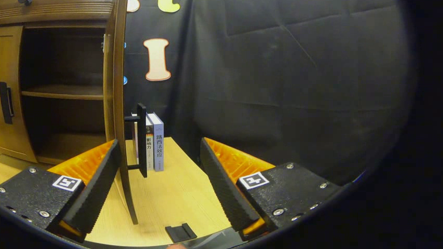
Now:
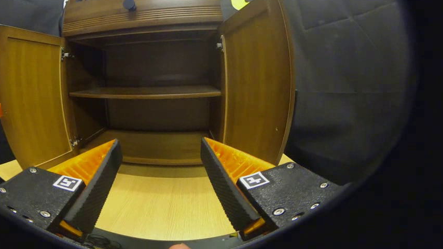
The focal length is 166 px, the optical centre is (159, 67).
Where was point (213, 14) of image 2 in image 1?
[100, 11]
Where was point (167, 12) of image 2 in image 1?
[56, 7]
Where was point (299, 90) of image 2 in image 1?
[215, 95]
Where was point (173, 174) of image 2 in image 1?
hidden
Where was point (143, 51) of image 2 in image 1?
[50, 46]
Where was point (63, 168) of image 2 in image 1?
on the gripper
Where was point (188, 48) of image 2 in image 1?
[92, 46]
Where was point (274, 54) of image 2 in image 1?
[114, 54]
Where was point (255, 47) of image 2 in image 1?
[112, 47]
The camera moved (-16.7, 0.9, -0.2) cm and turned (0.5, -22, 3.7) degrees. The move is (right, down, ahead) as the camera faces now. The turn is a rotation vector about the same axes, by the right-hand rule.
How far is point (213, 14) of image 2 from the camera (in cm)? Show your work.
In image 1: (100, 11)
Lens distortion: too large to triangulate
Depth by eye ≈ 45.9 cm
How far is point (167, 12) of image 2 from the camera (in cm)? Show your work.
In image 1: (56, 7)
Lens distortion: too large to triangulate
Depth by eye ≈ 47.0 cm
